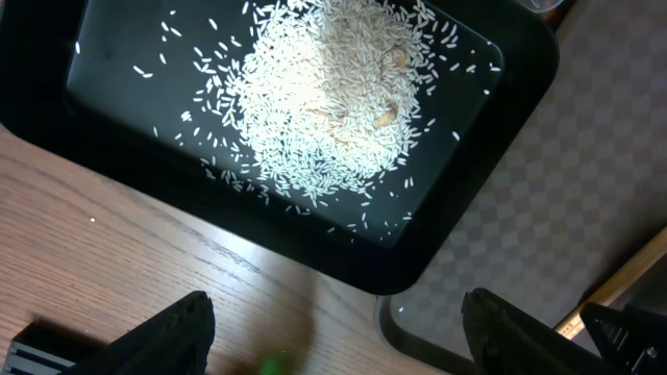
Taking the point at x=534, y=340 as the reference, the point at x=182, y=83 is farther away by 6.0 inches.
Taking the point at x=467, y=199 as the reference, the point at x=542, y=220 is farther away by 1.4 inches.
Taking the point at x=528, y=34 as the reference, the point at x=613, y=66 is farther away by 1.2 inches.
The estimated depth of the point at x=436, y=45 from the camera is 8.4 inches.
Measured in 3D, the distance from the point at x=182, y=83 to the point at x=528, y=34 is 8.3 inches.
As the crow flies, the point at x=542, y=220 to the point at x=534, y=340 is 8.7 inches.
